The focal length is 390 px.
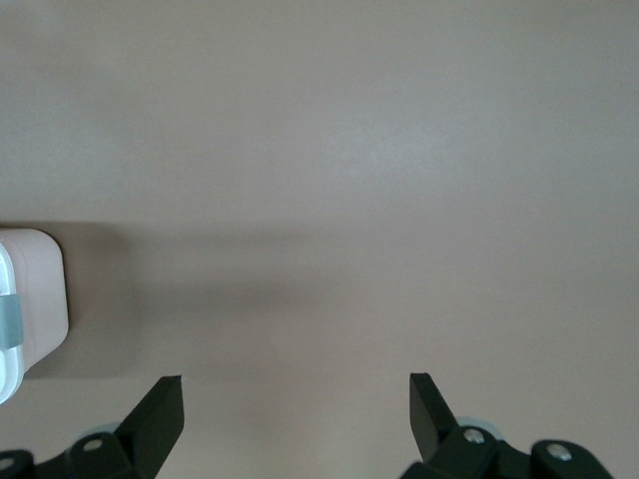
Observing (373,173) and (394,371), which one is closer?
(373,173)

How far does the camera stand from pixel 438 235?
589 millimetres

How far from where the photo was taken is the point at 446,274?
598 millimetres

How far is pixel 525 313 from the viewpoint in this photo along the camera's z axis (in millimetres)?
605

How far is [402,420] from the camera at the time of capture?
2.090 ft

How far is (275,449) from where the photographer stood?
649 millimetres

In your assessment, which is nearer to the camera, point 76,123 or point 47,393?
point 76,123

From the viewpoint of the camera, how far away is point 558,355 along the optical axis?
0.614 m

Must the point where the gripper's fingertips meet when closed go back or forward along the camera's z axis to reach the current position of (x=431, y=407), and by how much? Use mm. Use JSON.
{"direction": "back", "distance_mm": 42}

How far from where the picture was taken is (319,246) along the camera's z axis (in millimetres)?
595

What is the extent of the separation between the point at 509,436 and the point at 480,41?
0.624 metres

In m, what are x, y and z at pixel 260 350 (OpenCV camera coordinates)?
(-0.100, 0.177, 0.622)

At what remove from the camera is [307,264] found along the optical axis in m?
0.600

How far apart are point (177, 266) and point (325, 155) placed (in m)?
0.289

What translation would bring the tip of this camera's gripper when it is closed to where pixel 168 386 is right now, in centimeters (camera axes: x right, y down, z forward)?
(-5.1, -0.1, -0.9)

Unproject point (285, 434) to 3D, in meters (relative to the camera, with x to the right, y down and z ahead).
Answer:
(-0.062, 0.325, 0.644)

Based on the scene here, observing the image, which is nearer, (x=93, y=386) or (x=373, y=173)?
(x=373, y=173)

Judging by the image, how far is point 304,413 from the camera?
0.638 m

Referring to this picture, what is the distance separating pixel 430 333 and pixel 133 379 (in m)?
0.492

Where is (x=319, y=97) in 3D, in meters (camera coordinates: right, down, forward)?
(-0.003, -0.210, 0.562)

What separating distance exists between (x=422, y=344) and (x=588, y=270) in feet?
0.918

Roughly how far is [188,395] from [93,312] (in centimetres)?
20.4

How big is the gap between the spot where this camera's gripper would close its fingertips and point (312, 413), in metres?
0.525

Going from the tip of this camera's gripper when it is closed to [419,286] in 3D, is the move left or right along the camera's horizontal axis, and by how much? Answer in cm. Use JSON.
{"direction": "right", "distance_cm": 16.3}

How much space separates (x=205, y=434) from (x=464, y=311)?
0.475 meters
